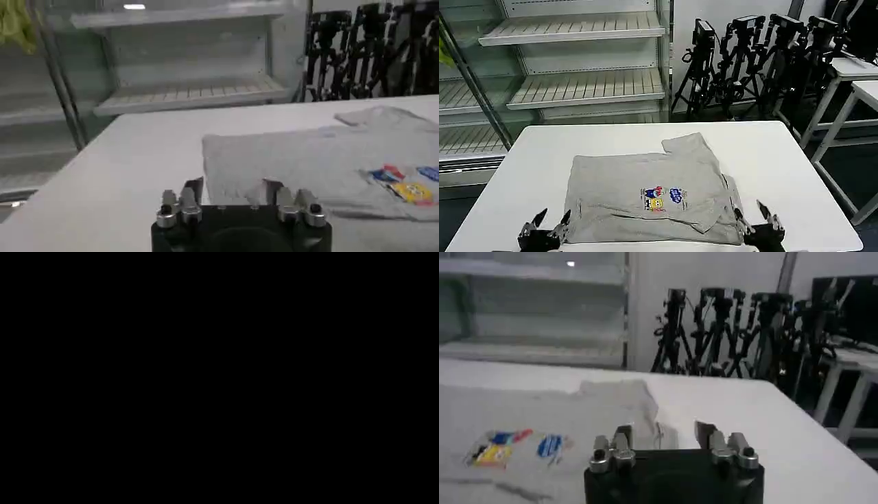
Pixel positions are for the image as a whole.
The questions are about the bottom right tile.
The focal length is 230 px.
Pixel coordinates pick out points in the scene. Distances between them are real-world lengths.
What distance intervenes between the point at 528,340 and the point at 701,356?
0.989 metres

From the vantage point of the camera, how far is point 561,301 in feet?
4.360

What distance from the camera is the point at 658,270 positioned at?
4.889 feet

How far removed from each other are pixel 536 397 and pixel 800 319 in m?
1.446

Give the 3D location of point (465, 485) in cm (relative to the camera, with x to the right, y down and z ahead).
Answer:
(-25.5, 13.4, 29.3)

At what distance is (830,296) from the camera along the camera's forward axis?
142.2 centimetres

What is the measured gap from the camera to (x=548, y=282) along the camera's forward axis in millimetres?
1287

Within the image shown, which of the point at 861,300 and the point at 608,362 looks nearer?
the point at 608,362

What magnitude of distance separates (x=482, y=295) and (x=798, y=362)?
6.084 feet

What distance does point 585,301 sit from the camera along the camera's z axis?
1.340m

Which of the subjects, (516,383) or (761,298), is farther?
(761,298)

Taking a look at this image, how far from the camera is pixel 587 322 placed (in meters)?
1.382

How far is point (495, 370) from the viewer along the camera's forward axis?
0.665m

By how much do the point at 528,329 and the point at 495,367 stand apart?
0.791 metres

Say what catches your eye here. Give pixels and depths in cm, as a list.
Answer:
- shirt [542, 416]: 45.2 cm

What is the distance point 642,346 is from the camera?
1.609m

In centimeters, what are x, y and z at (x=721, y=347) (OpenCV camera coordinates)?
(40.0, -23.3, 151.6)

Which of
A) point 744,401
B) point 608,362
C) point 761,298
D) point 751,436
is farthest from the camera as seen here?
point 761,298
